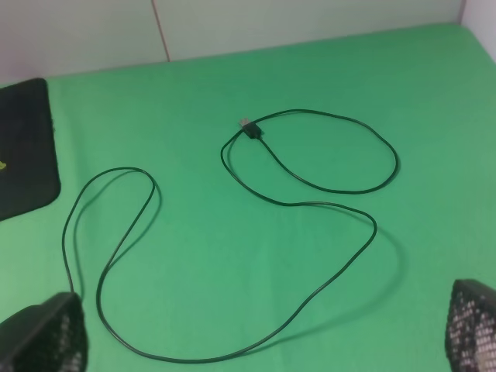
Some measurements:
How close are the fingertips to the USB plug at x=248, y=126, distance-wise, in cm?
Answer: 41.2
